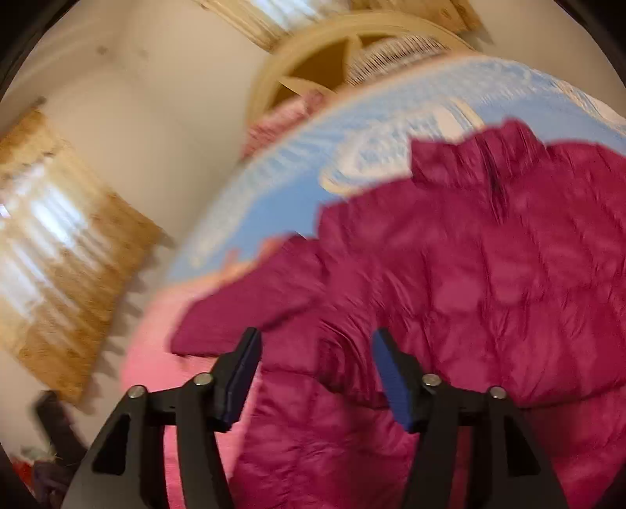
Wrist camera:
Say which is nearer to the lens: the surface at [333, 414] or the surface at [308, 379].
Answer: the surface at [333, 414]
Let me know the depth of the surface at [400, 315]. No need to be exact.
Answer: 168 mm
How far back is the surface at [171, 309] relative to the surface at [355, 383], as seen by the camera? No need to be exact.
Answer: 403 mm
Measure how far the surface at [350, 159] and the surface at [271, 336] are from each other. No need to be exact.
Answer: 375 mm
Does the camera see the surface at [271, 336] from a shorter distance than the surface at [350, 159]? Return a boolean.
Answer: true
